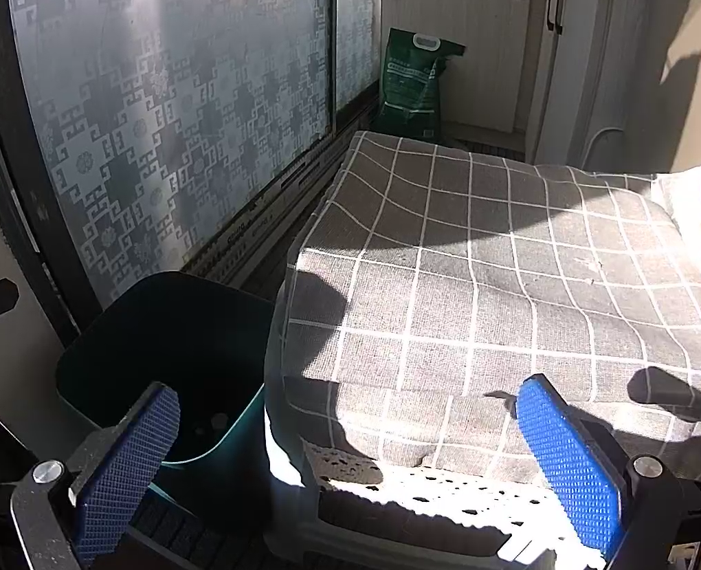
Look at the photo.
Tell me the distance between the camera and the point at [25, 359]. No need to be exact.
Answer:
38 centimetres
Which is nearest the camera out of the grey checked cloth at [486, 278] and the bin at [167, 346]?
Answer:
the grey checked cloth
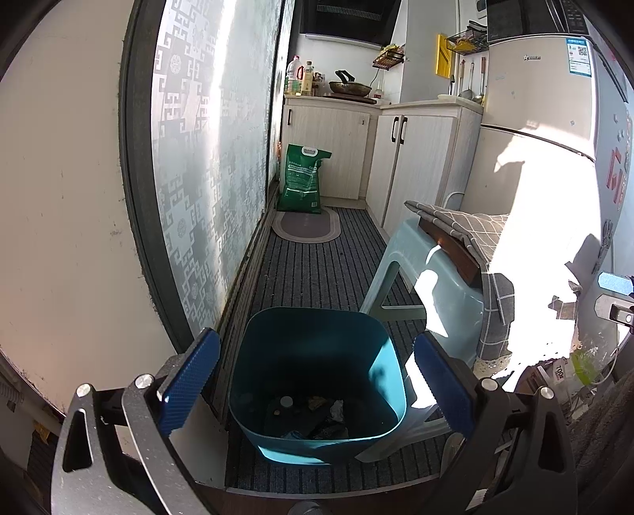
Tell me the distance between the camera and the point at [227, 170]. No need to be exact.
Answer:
50 centimetres
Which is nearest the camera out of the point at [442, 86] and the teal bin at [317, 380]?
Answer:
the teal bin at [317, 380]
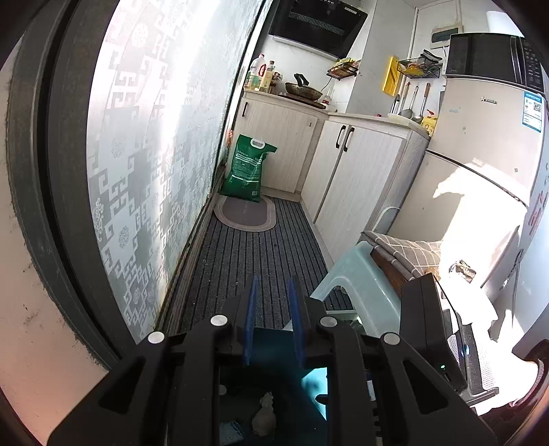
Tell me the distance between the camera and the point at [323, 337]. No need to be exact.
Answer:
7 centimetres
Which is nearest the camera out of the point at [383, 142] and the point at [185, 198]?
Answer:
the point at [185, 198]
